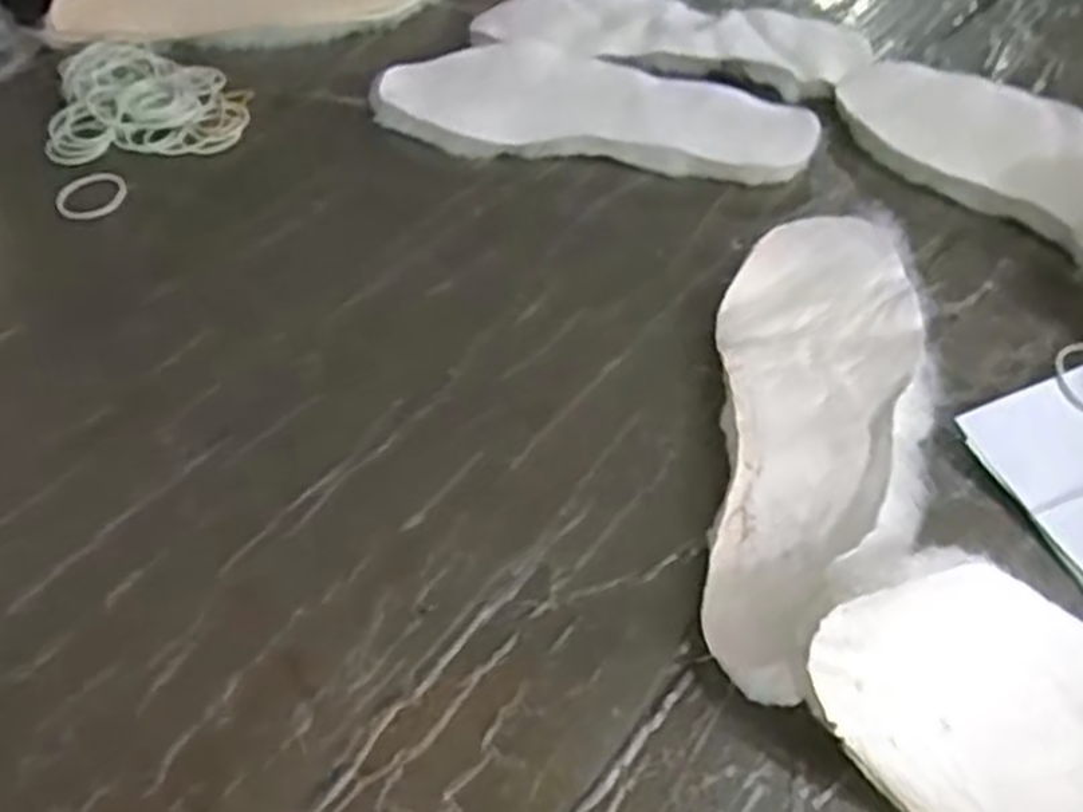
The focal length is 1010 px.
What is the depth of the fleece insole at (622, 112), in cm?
62.9
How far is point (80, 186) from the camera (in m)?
0.61
